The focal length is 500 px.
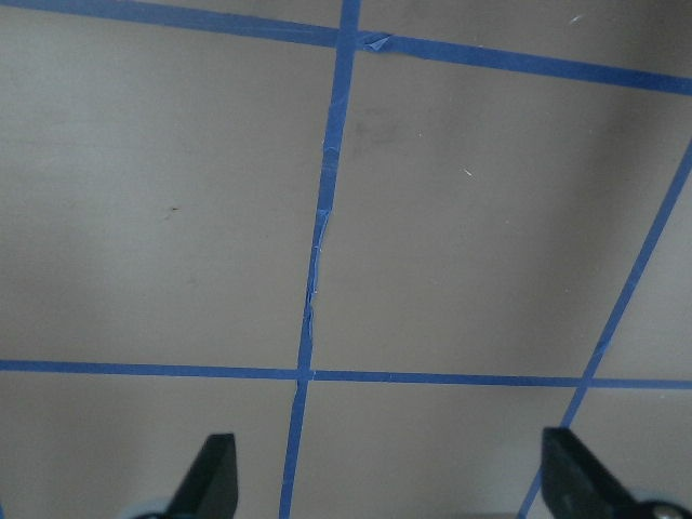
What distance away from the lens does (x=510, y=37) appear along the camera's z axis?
280mm

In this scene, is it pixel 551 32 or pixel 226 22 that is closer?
pixel 226 22

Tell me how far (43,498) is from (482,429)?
37.4 centimetres

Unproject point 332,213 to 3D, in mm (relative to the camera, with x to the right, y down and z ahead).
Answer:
(-10, -31, 320)

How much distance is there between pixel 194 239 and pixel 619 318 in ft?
1.05

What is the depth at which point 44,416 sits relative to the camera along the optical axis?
0.37 meters

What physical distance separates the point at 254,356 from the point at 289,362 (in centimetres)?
2.6

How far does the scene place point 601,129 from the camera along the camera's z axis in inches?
12.27

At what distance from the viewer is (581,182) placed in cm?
32.8

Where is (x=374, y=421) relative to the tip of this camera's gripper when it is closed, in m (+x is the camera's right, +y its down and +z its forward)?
(0.010, 0.073, 0.252)

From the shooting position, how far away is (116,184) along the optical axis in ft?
0.97

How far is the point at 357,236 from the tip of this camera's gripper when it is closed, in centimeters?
18.5

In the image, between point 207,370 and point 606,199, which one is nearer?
point 606,199

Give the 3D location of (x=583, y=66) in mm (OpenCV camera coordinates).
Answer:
(138, -114, 292)

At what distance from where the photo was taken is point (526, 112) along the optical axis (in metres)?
0.30

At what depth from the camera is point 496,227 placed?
0.34m

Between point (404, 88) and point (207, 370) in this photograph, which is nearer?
point (404, 88)

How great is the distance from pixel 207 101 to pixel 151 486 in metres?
0.32

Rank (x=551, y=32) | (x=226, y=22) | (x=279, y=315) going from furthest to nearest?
1. (x=279, y=315)
2. (x=551, y=32)
3. (x=226, y=22)

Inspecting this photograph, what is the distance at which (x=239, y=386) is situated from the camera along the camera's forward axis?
1.245ft

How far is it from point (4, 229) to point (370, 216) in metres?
0.22

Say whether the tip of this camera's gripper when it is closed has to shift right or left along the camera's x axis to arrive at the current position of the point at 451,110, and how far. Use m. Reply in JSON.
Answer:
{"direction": "right", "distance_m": 0.049}

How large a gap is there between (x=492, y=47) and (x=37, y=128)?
0.26m

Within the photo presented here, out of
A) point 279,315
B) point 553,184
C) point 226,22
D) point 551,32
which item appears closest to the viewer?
point 226,22

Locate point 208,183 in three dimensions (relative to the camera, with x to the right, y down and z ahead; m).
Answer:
(-0.084, -0.047, 0.301)

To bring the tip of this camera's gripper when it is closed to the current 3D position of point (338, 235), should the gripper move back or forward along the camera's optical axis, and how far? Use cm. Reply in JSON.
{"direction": "forward", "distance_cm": 16.7}

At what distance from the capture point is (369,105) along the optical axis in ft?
0.95
